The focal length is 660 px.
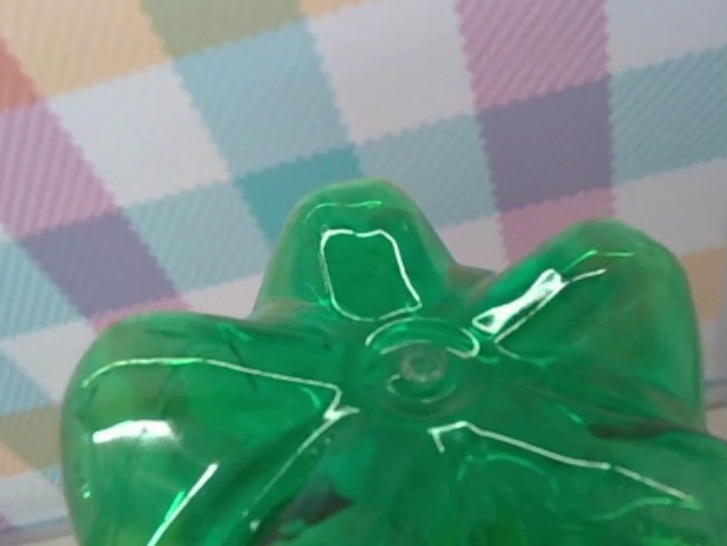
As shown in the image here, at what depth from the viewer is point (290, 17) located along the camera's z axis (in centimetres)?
39.8

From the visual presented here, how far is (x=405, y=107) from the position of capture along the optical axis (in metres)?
0.436

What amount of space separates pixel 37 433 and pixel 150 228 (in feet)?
0.970

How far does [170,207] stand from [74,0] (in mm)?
143

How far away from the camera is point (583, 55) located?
1.357 feet

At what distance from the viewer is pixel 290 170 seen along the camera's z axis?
1.530ft

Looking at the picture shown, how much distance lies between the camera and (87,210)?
19.11 inches

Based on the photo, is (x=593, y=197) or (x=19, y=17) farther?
(x=593, y=197)

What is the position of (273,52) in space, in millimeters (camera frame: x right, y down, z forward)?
(-54, -133, 412)

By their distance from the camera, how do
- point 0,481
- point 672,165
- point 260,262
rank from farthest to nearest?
point 0,481 > point 260,262 > point 672,165

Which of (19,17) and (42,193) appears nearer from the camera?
(19,17)

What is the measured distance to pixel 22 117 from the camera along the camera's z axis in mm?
438

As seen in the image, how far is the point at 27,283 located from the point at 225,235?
166 millimetres

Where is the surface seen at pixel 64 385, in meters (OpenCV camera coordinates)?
(-0.272, 0.103, 0.608)

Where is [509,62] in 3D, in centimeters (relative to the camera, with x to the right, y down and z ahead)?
(9.3, -13.2, 41.7)

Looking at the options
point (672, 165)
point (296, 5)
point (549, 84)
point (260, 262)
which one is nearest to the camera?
point (296, 5)

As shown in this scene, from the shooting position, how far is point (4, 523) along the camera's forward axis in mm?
760

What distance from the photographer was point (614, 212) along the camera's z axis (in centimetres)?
49.3

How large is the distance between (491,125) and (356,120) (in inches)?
3.58

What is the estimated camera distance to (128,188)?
47.4cm

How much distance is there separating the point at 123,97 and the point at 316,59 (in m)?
0.125

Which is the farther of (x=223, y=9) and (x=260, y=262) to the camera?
(x=260, y=262)

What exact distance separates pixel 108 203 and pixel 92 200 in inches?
0.44
